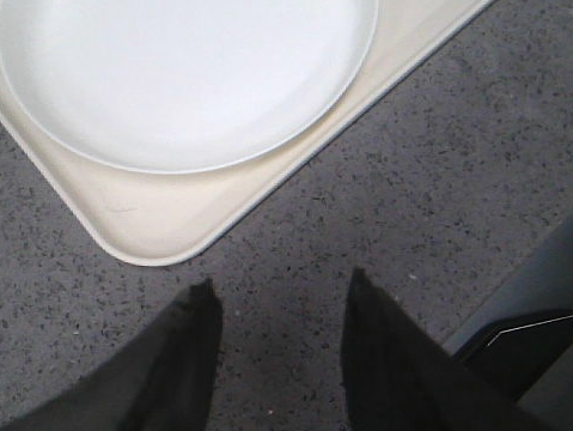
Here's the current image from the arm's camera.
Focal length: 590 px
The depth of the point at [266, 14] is 296 millimetres.
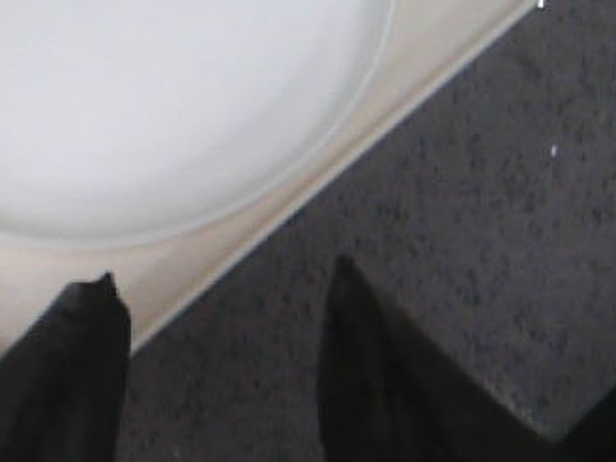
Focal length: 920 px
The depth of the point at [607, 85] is 289 millimetres.
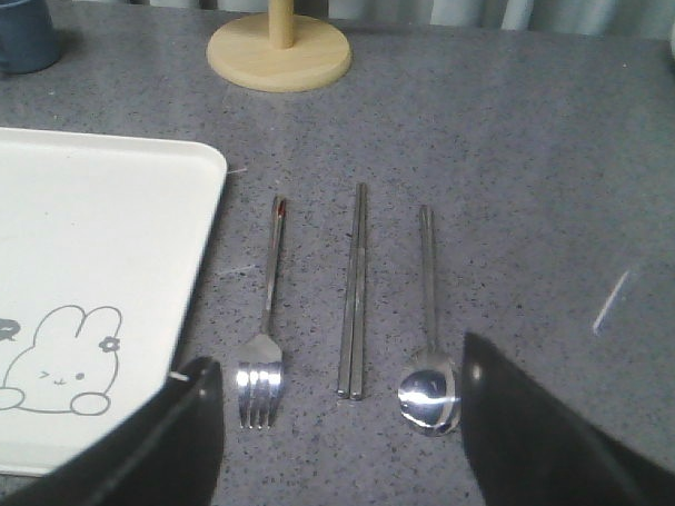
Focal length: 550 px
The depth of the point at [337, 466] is 285 millimetres.
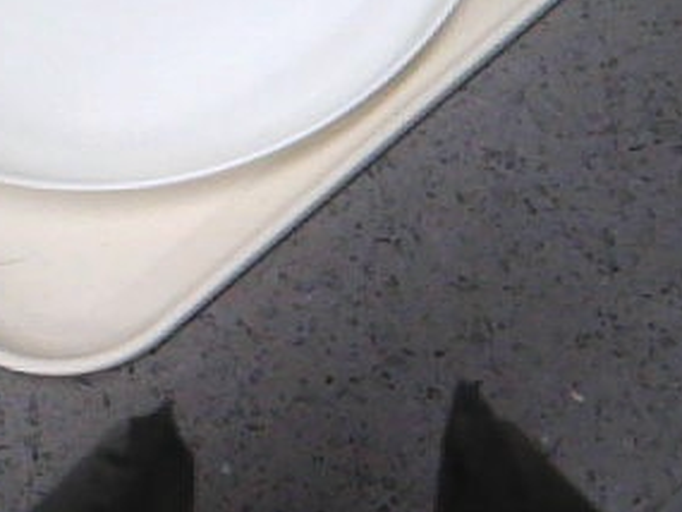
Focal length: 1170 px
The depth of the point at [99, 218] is 271 millimetres.
